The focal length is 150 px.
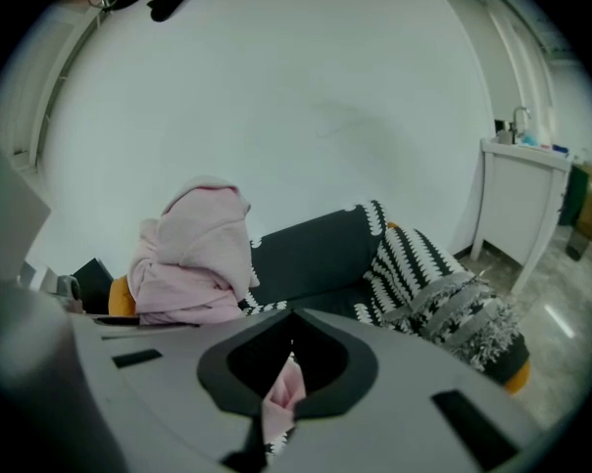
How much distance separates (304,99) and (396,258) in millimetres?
618

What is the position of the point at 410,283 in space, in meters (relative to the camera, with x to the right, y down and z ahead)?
(0.325, 0.136, 0.350)

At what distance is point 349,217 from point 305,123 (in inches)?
14.74

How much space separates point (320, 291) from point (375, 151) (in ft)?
1.98

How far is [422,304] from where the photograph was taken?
11.39 inches

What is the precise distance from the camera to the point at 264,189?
0.53 m

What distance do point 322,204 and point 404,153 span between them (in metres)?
0.40

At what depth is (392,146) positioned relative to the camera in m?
0.46

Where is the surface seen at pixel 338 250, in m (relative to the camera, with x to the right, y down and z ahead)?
(0.162, 0.052, 0.545)

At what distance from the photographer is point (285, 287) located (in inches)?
23.67

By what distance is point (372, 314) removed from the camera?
424mm

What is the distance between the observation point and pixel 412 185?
51.9cm

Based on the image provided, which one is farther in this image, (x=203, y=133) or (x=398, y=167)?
(x=398, y=167)

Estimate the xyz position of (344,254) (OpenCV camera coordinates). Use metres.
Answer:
(0.185, 0.068, 0.546)

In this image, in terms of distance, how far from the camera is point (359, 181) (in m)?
0.52

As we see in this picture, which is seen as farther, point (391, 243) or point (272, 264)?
point (272, 264)

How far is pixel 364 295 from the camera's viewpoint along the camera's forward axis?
0.51 metres

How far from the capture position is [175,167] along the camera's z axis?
474 mm

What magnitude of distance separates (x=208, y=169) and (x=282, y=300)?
0.63 metres

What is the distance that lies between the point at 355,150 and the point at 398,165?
0.20 metres
